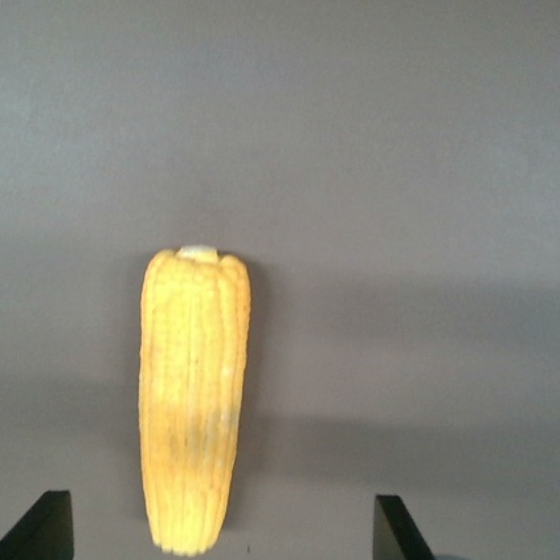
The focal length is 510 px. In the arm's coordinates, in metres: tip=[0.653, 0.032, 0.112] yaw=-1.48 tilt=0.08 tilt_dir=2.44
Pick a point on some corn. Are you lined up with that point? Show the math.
Corn: at (193, 399)
Where the gripper would land: (251, 395)
Gap right in the image ≈ -0.023 m
Gap up in the image ≈ 0.012 m
Image right, in the arm's axes = (cos(yaw), sin(yaw)) = (cos(-1.48), sin(-1.48)) = (0.091, -0.996)
Image up, in the arm's axes = (-sin(yaw), cos(yaw)) = (0.996, 0.091)
Move = gap right × image right + gap up × image up = -0.023 × (0.091, -0.996) + 0.012 × (0.996, 0.091) = (0.010, 0.024) m
Target = tip + move = (0.653, 0.032) + (0.010, 0.024) = (0.663, 0.056) m
Length of the move = √(0.010² + 0.024²) = 0.026 m
Lined up (within 0.02 m)? 0.026 ≥ 0.02, so no
